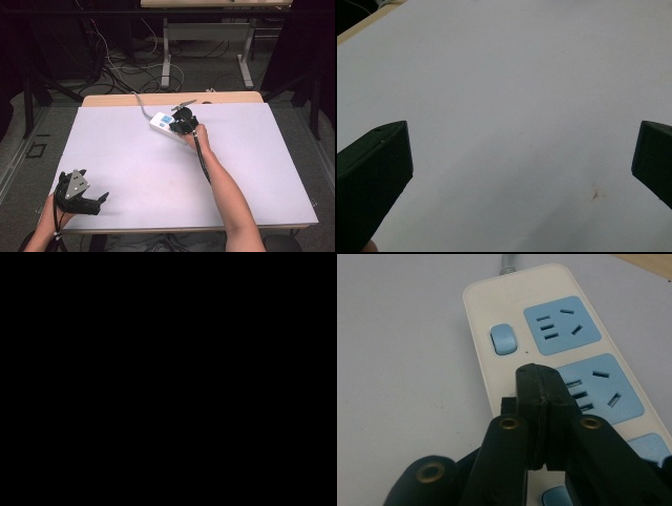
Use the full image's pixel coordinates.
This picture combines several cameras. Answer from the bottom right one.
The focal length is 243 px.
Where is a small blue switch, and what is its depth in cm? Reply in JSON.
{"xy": [504, 339], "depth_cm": 12.7}
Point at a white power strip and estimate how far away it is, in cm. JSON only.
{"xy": [501, 306], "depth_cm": 14.1}
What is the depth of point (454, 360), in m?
0.161
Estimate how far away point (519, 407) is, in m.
0.074
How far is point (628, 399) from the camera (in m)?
0.109
